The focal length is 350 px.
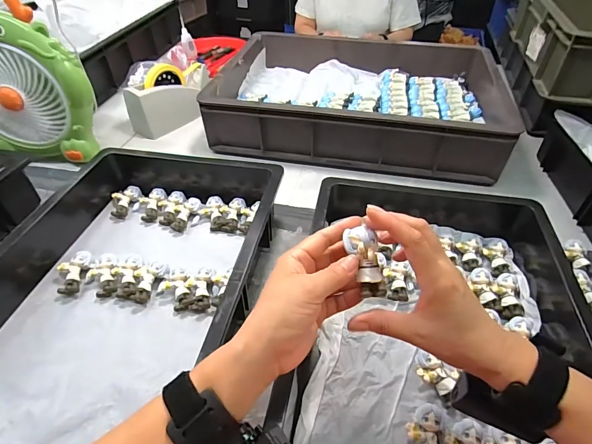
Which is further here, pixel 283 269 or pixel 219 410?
pixel 283 269

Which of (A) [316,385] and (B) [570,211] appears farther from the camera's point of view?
(B) [570,211]

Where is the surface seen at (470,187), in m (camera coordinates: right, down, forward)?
(0.308, -0.061, 0.604)

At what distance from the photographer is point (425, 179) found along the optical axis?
0.627 m

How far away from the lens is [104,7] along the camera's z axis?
38.19 inches

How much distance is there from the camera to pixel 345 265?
0.282 metres

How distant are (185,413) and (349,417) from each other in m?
0.201

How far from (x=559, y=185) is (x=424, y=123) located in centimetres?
24.9

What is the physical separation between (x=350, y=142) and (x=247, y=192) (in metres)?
0.209

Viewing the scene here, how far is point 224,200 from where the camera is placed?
0.558m

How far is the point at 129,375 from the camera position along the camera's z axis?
38.3 centimetres

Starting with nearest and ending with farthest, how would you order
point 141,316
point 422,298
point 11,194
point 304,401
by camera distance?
point 422,298, point 304,401, point 141,316, point 11,194

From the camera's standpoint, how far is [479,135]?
0.565 metres

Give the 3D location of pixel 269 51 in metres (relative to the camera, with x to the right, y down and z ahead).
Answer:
(-0.064, -0.421, 0.867)

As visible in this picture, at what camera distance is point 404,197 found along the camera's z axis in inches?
22.07

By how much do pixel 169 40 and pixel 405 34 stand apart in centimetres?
71.3

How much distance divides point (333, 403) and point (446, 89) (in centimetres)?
67.3

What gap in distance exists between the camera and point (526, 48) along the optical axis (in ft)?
2.295

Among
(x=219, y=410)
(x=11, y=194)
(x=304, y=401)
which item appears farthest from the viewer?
(x=11, y=194)

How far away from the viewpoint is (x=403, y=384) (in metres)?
0.376

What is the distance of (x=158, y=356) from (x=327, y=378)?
0.190 metres

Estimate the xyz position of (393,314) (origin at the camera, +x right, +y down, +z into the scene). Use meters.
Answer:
(0.078, 0.073, 0.274)

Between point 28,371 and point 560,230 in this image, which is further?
point 560,230
